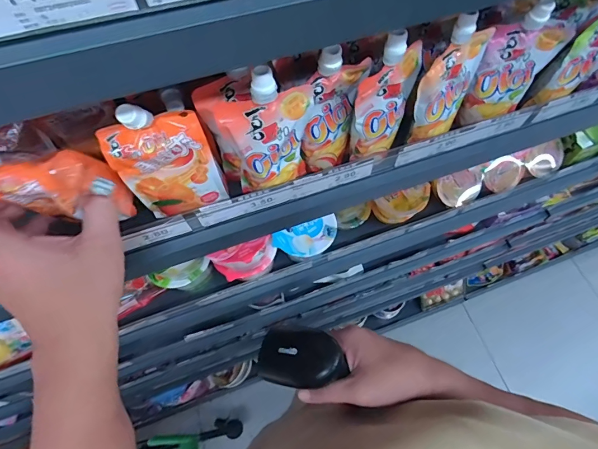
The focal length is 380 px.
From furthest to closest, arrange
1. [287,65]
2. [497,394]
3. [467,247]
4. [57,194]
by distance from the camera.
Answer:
1. [467,247]
2. [497,394]
3. [287,65]
4. [57,194]

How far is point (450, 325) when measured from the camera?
1704 millimetres

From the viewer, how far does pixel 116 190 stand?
380 mm

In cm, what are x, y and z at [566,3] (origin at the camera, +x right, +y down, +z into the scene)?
(29.4, -24.2, 38.7)

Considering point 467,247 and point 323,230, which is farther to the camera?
point 467,247

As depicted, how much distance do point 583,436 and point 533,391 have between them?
2.17m

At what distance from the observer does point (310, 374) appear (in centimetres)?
41.7

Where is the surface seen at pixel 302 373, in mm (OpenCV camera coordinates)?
(5, 162, 423)

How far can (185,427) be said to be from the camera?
5.009ft

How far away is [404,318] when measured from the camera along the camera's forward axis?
1605 millimetres

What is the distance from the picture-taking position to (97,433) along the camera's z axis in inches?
12.49

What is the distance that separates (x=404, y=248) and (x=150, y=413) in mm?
1170

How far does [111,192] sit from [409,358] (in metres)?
0.35

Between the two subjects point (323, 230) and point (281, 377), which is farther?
point (323, 230)

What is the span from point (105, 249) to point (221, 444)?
4.550 feet

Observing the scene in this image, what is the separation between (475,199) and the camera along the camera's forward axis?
0.67 m

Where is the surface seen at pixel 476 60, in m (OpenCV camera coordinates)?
(0.187, -0.172, 0.378)

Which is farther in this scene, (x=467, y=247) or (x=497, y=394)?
(x=467, y=247)

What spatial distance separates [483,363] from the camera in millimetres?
1751

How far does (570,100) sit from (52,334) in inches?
23.81

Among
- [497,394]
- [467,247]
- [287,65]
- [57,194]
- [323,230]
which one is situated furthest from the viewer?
[467,247]

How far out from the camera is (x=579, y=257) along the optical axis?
1.70 metres

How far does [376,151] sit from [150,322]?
1.500 feet
